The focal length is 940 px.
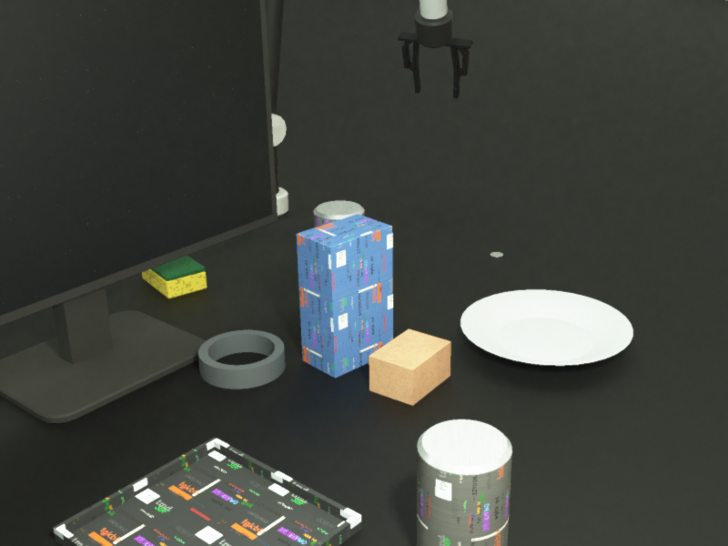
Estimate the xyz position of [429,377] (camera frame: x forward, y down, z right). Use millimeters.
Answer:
(1016, 112, 71)

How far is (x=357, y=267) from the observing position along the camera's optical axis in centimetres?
102.9

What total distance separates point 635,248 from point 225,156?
62.7cm

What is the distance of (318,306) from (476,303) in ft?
0.77

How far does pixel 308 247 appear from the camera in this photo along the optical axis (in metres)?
1.02

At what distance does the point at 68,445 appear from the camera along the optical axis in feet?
3.09

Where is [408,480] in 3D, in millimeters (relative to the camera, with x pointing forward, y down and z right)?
(877, 193, 41)

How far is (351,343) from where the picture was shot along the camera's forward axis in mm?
1058

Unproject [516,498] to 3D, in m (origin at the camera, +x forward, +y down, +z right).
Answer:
(0.850, 0.203, 0.137)

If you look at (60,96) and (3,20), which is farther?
(60,96)

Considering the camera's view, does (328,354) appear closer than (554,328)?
Yes

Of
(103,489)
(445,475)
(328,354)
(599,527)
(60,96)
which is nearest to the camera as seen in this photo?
(445,475)

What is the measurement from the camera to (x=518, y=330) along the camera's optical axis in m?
1.15

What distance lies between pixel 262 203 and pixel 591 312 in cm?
44.1

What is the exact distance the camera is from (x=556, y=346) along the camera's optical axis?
1.11m

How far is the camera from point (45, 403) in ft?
3.27

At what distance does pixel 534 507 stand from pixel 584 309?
1.291 ft

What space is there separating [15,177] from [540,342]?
611 mm

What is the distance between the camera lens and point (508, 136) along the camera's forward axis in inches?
78.24

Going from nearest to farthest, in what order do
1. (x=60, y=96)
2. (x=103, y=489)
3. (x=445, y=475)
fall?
1. (x=445, y=475)
2. (x=103, y=489)
3. (x=60, y=96)

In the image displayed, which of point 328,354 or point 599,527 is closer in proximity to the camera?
point 599,527

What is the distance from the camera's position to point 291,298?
4.116 ft

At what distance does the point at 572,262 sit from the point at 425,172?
0.48m
